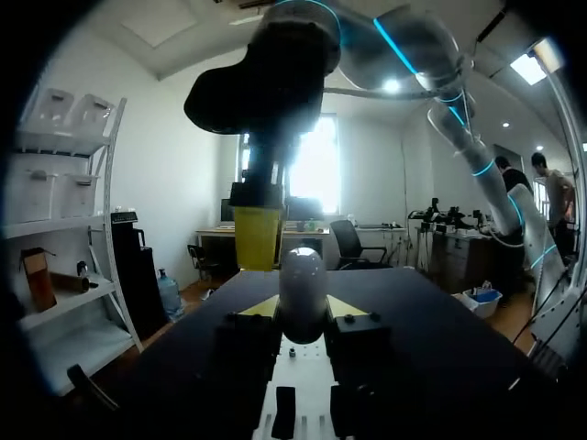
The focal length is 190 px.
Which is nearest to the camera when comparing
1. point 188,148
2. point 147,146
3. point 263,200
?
point 263,200

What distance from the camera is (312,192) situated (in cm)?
267.9

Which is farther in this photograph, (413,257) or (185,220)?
(413,257)

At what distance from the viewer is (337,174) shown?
259.8 cm

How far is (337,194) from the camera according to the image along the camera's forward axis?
265.8cm

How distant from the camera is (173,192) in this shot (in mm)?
1844

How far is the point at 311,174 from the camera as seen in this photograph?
104.43 inches

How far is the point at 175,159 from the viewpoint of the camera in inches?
71.03

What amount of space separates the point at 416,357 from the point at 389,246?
7.417 feet

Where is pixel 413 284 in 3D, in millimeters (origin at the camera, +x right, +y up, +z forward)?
(344, -187, 508)

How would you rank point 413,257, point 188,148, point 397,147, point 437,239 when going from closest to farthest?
point 437,239 < point 188,148 < point 413,257 < point 397,147

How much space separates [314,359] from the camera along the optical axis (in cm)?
24.4

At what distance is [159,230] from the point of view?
1.64 m

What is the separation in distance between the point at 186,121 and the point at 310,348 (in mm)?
2624

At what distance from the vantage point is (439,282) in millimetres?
1601

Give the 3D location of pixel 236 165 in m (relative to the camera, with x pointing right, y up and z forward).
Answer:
(-1.029, 0.917, 2.785)

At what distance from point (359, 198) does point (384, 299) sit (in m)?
2.29

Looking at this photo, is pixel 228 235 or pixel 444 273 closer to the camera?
pixel 444 273

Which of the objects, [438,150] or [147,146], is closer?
[147,146]

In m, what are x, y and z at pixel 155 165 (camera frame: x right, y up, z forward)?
(-1.530, 0.614, 1.514)

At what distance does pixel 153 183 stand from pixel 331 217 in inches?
88.86

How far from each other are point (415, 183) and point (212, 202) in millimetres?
3023

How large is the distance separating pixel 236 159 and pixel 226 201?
0.68 m
